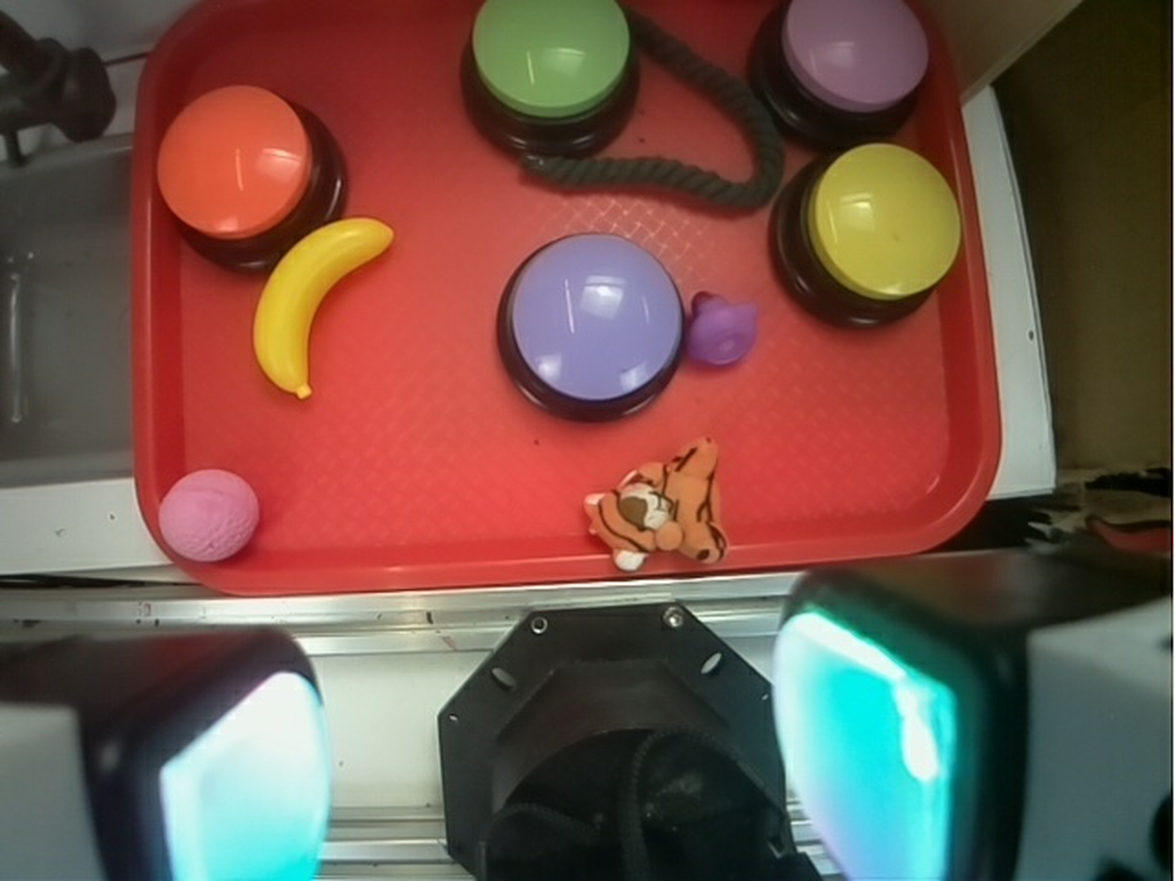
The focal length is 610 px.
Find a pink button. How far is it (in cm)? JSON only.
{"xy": [854, 52], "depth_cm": 27.4}
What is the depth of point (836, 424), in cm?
29.7
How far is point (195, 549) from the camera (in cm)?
25.8
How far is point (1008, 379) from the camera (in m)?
0.309
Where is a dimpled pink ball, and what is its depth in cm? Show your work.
Position in the image: (208, 516)
Edge pixels: (158, 516), (259, 516)
Size in pixels = 259 - 158 = 101 px
True size ≈ 4.3 cm
Distance from the camera = focal length · true size / size in pixels = 610 · 4.3 / 101 = 26.0 cm
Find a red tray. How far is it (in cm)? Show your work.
Position in the image: (388, 524)
Edge pixels: (133, 297), (986, 297)
Size in pixels = 986 - 133 = 853 px
True size ≈ 42.3 cm
Distance from the camera = focal length · true size / size in pixels = 610 · 42.3 / 853 = 30.2 cm
